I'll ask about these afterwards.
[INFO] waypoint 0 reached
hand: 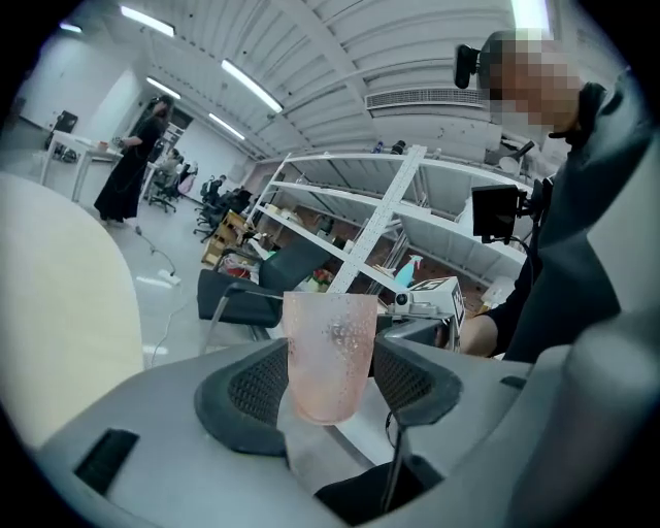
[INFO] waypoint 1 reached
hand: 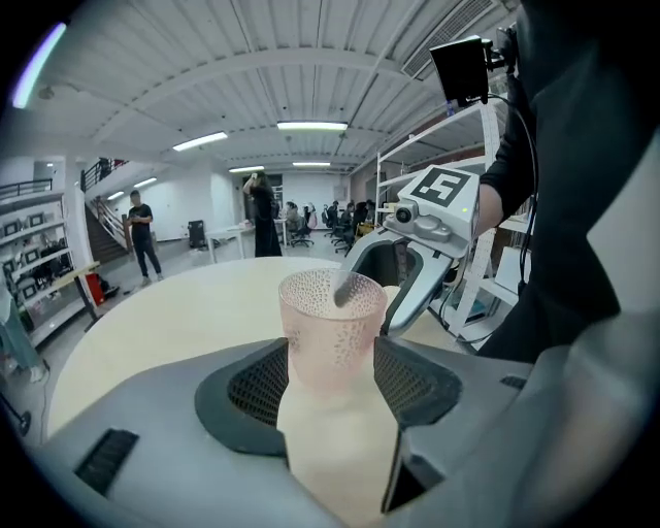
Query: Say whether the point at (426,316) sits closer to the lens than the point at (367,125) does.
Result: Yes
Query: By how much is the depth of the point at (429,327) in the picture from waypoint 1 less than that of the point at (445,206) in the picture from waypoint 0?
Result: 0.89 m
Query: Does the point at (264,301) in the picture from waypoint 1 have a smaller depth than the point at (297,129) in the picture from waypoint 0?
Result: Yes
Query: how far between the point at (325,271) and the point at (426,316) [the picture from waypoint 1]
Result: 0.33 m
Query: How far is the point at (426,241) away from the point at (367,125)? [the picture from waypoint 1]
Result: 4.01 m
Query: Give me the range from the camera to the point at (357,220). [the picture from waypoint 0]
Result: 1.73 m
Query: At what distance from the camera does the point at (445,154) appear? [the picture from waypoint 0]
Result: 1.29 m
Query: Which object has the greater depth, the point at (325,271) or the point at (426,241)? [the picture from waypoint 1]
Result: The point at (426,241)
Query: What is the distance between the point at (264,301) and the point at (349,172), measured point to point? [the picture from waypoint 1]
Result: 5.73 m
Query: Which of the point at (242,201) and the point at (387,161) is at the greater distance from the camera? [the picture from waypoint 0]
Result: The point at (242,201)
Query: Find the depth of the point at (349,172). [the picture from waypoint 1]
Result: 5.01 m
